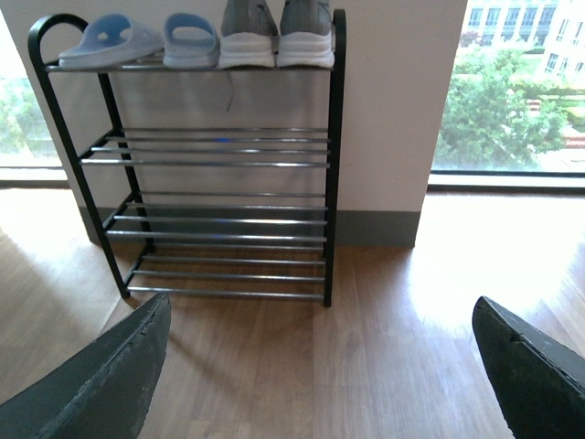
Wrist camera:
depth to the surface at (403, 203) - 0.969 meters
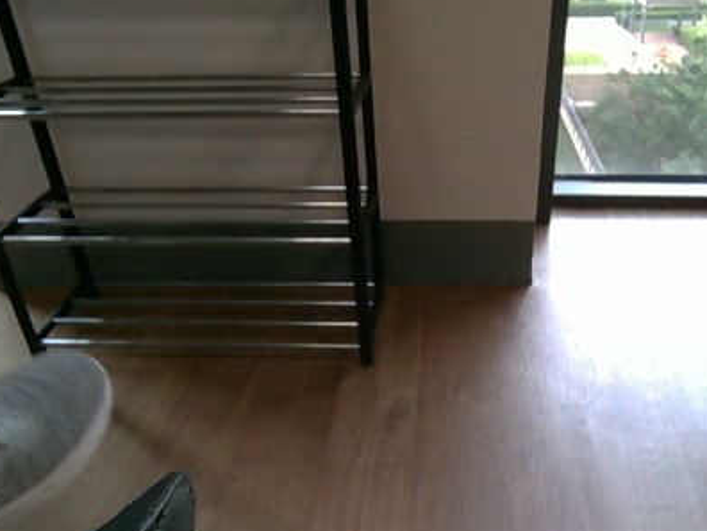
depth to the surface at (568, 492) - 0.743 meters
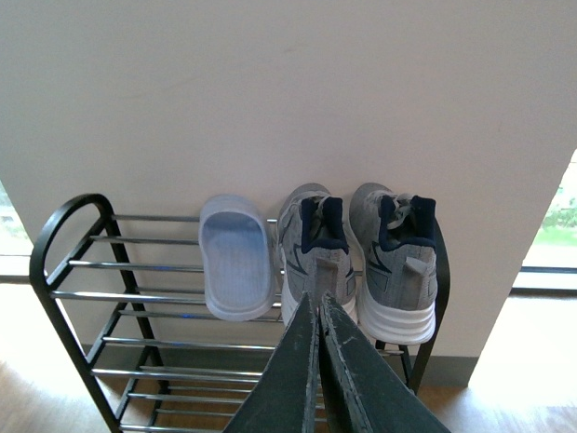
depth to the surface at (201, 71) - 0.482 meters
